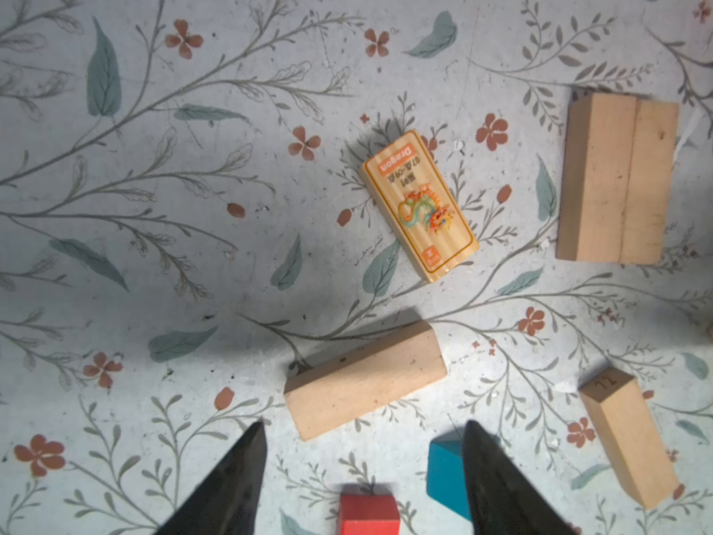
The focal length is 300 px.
Query: Need the short plank seen at column 376, row 374's length. Give it in meters. Roughly is fine.
Result: Around 0.07 m long.
Query: Could you estimate how far the short plank seen at column 376, row 374 is from the camera (meters)? Roughly is fine.
Result: Looks like 0.14 m.
